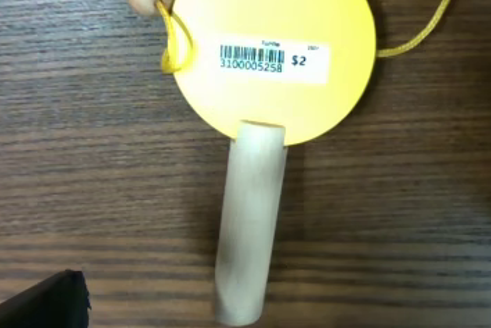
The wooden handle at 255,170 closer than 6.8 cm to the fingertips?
yes
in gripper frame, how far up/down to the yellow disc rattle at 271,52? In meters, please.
up: 0.042
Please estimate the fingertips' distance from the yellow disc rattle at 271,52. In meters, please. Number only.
0.056
